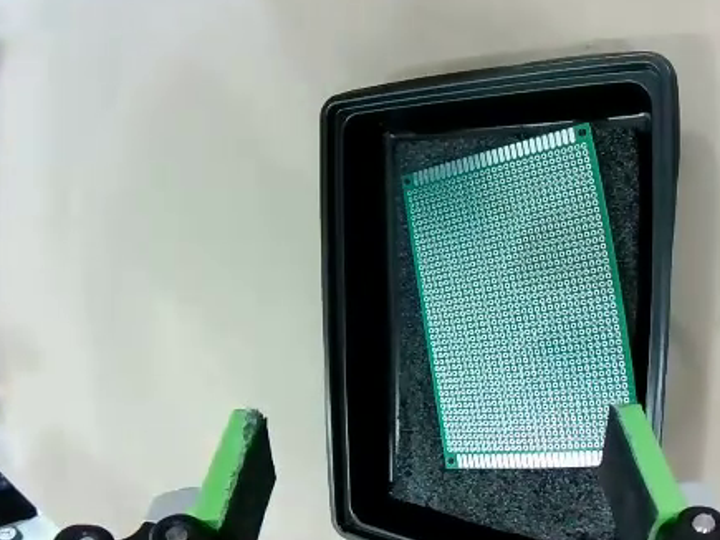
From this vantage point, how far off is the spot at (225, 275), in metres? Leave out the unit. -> 0.322
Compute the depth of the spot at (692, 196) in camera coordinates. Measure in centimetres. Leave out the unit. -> 17.8
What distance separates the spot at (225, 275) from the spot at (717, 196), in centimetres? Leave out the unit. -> 24.5
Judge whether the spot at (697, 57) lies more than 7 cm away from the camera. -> yes
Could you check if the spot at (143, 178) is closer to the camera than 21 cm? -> no
